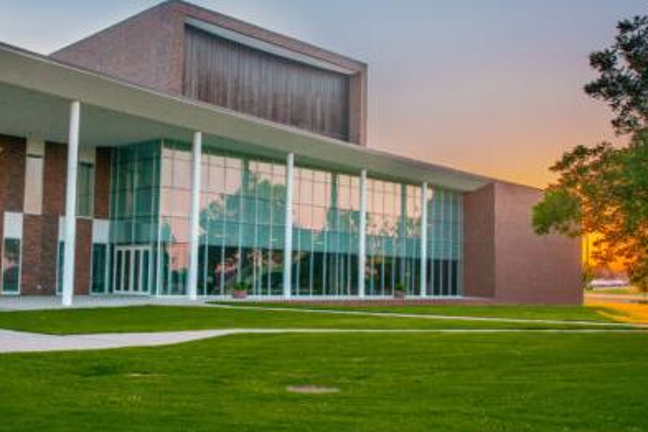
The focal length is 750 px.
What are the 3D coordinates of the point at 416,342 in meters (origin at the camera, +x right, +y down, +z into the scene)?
(2.38, 3.27, 19.44)

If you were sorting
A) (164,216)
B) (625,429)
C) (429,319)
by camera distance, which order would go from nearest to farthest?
(625,429) < (429,319) < (164,216)

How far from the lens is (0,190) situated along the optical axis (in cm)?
3696

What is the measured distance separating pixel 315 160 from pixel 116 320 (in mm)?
23068

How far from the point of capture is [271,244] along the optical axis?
43.3 meters

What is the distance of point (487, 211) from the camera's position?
57.6 m

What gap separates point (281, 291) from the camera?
44.0 metres

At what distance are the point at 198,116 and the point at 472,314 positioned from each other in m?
16.3

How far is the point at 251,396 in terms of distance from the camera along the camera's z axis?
34.1 feet

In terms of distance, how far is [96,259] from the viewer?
1610 inches

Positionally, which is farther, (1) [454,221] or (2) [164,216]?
(1) [454,221]

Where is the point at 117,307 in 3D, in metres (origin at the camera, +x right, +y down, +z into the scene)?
(-8.35, 3.70, 29.71)

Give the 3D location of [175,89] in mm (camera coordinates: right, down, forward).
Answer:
(-8325, -7063, 41431)

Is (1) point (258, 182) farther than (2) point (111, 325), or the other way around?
(1) point (258, 182)

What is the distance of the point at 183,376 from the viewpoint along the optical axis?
40.3 feet

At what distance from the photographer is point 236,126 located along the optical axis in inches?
1488

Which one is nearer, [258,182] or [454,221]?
[258,182]

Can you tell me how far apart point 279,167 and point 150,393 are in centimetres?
3423

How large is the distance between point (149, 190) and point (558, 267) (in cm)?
3770

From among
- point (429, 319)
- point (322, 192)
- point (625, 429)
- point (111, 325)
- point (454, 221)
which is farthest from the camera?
point (454, 221)

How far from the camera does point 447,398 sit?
35.3 feet

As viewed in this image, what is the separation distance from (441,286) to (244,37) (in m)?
24.0

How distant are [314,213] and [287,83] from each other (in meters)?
10.2
